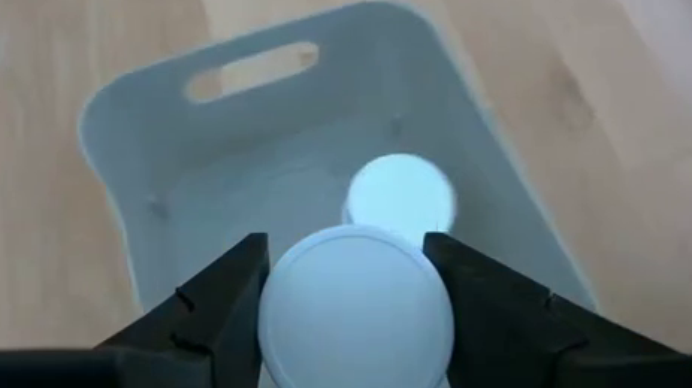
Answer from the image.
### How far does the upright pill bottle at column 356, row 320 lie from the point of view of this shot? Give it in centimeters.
The depth is 8.6 cm.

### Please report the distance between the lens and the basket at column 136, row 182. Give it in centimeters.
About 20.2 cm.

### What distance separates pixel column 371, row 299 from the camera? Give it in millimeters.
I'd say 86 mm.

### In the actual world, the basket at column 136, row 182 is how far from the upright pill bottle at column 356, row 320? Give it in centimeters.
About 15.1 cm, straight-line.

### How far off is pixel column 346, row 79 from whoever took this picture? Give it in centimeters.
Maybe 22.2 cm.

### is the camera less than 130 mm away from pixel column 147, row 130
no

